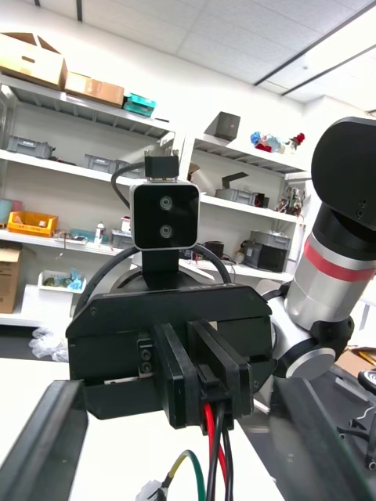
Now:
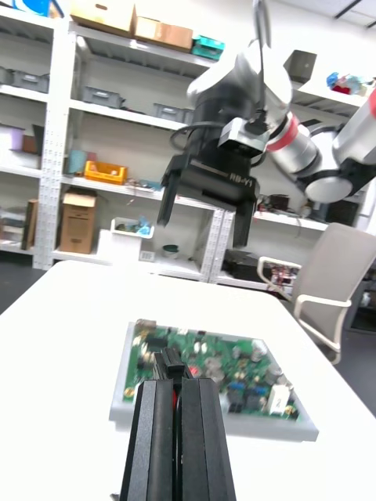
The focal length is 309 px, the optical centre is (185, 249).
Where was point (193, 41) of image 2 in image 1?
[125, 98]
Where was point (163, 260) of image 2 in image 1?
hidden
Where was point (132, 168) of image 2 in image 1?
[63, 217]
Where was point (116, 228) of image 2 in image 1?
[44, 283]
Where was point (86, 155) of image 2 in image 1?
[11, 204]
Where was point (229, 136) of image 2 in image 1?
moved
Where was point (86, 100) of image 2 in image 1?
[11, 149]
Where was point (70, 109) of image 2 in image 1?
out of view
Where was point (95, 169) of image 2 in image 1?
[20, 221]
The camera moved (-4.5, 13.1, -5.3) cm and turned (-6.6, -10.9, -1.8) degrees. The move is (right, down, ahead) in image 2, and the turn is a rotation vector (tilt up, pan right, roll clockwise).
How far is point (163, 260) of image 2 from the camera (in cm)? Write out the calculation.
Same point in image 1: hidden, so can't triangulate
Estimated depth ≈ 294.0 cm
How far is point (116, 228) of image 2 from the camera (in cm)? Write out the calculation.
Same point in image 1: (44, 283)
Lens distortion: small
With the camera's turn undone = (44, 283) rotated by (6.6, 10.9, 1.8) degrees = (110, 243)
Parallax in y = 243 - 228 = 15 px
Pixels from centre = 243 - 249 = -6 px
Depth = (focal length · move down - pixels from centre · move ahead) / parallax = (309 · 13.1 - (-6) · (-5.3)) / 15 = (4047.9 - 31.8) / 15 = 4016.1 / 15 = 267.7 cm
